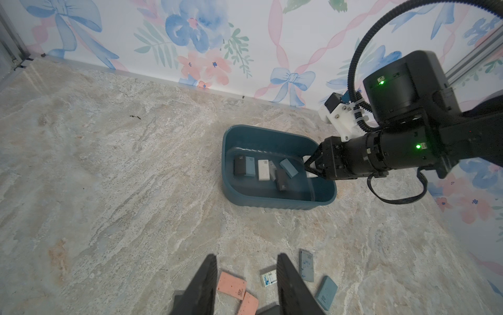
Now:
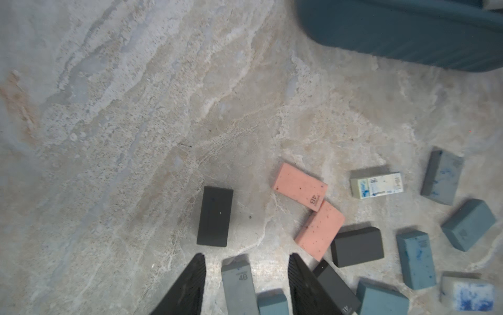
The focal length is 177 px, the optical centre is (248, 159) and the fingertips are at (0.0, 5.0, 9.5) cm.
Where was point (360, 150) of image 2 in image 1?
[263, 257]
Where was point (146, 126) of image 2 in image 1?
[140, 261]
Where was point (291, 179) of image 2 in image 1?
[226, 281]
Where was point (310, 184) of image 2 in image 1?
[236, 282]
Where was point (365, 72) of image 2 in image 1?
[259, 214]
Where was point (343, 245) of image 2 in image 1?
out of view
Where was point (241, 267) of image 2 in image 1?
out of view
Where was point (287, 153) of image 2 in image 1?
[223, 265]
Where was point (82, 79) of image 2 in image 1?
[105, 237]
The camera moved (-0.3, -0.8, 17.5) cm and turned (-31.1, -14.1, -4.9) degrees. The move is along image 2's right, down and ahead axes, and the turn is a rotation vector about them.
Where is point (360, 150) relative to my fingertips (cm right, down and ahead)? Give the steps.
Match in image 1: (263, 257)
Lens distortion: small
Without the rotation = (263, 257) rotated by (31.1, 14.1, 4.9) degrees = (301, 157)
Parallax in x = 301 - 360 = -59 px
Pixels from centre = 301 - 248 = 53 px
Depth = (focal length * move right - pixels from centre * move ahead) / parallax = (177 * (-0.3) - 53 * 17.5) / (-59) = (-53.1 - 927.5) / (-59) = -980.6 / (-59) = 16.6 cm
Right of the camera = (x - centre x) * depth / focal length = (360 - 248) * 16.6 / 177 = 10.5 cm
Down from the camera = (y - centre y) * depth / focal length = (150 - 159) * 16.6 / 177 = -0.8 cm
From the fingertips = (right, down, depth) - fingertips = (10.5, -0.8, 16.6) - (0.0, 5.0, 9.5) = (10.5, -5.8, 7.1) cm
If I closed now, would that point be between the fingertips? no
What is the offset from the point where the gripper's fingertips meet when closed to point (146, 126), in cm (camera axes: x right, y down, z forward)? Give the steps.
Match in image 1: (140, 261)
Lens distortion: small
Without the rotation = (140, 261) rotated by (31.1, 14.1, 4.9) degrees = (199, 145)
Parallax in x = 199 - 146 = 53 px
Pixels from centre = 199 - 248 = -49 px
Depth = (focal length * move right - pixels from centre * move ahead) / parallax = (177 * (-0.3) - (-49) * 17.5) / 53 = (-53.1 - (-857.5)) / 53 = 804.4 / 53 = 15.2 cm
Right of the camera = (x - centre x) * depth / focal length = (146 - 248) * 15.2 / 177 = -8.8 cm
Down from the camera = (y - centre y) * depth / focal length = (126 - 159) * 15.2 / 177 = -2.8 cm
From the fingertips = (right, down, depth) - fingertips = (-8.8, -2.8, 15.2) - (0.0, 5.0, 9.5) = (-8.8, -7.8, 5.7) cm
If I closed now, would that point be between the fingertips? no
